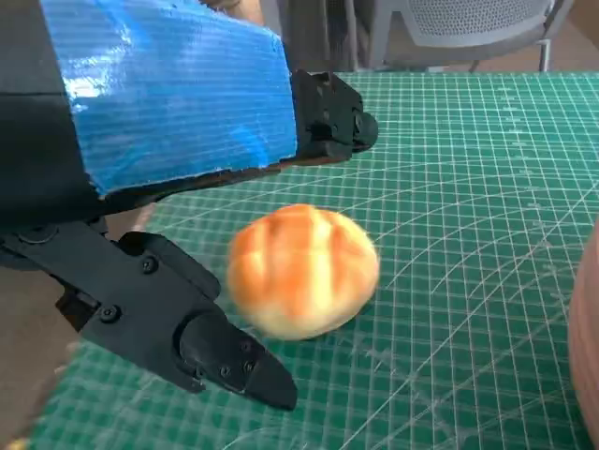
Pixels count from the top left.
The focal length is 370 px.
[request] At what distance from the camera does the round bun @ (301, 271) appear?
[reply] 16.7 cm.
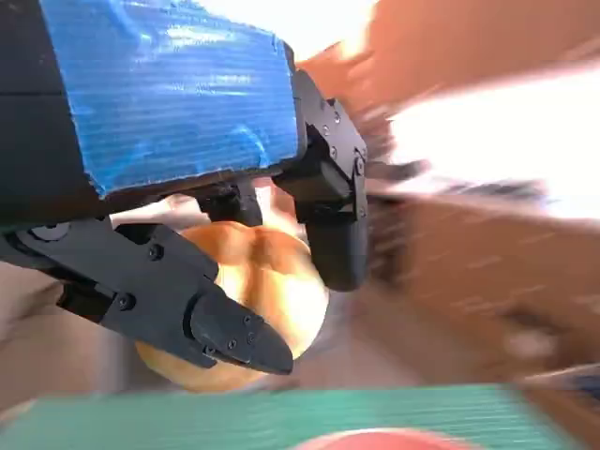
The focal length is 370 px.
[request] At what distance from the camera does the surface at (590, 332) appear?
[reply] 149.7 cm.
